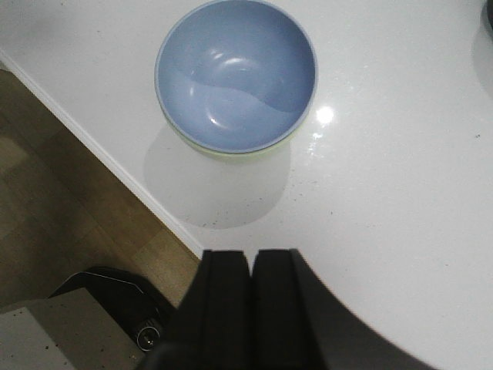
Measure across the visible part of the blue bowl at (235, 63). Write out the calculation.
Physical span ≈ 13.4 cm
Edge pixels: (155, 76), (315, 76)
Apparent span = 315 − 155 = 160 px
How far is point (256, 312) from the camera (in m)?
0.09
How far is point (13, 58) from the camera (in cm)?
41.2
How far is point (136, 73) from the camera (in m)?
0.41
